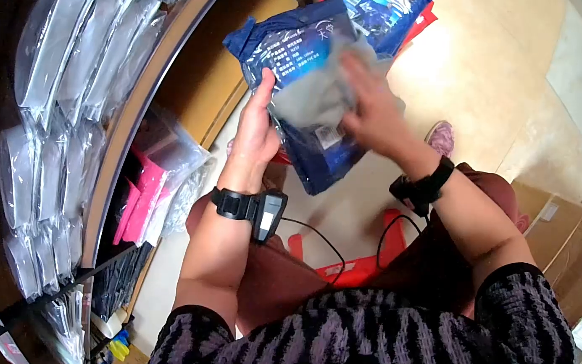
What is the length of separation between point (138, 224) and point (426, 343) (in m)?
0.758

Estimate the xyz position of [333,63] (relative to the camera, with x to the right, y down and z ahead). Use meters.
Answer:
(0.055, -0.153, 0.308)

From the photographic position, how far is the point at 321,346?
0.707 feet

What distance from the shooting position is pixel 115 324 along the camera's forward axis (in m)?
0.960

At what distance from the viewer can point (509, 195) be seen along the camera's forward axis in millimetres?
306

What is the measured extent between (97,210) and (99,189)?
57mm

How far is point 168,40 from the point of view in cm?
33.1

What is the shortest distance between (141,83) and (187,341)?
1.239 ft

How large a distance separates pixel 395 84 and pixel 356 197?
42.0 centimetres

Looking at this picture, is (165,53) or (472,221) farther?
(165,53)

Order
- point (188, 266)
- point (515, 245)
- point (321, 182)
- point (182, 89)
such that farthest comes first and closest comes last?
point (182, 89) → point (321, 182) → point (188, 266) → point (515, 245)

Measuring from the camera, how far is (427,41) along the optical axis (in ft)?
2.493

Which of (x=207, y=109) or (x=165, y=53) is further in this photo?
(x=207, y=109)

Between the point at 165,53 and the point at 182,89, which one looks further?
the point at 182,89

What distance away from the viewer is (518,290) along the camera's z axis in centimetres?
17.0

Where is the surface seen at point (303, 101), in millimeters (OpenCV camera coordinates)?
(15, -96, 300)

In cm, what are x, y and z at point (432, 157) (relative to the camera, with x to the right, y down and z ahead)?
(18.7, -3.1, 30.6)

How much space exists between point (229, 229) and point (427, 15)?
728 millimetres

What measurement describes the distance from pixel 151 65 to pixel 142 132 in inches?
18.47

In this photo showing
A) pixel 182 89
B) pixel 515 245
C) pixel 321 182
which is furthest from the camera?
pixel 182 89

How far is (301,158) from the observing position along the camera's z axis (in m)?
0.366

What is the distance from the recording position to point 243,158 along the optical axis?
331mm

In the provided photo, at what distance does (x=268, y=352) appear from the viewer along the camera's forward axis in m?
0.219
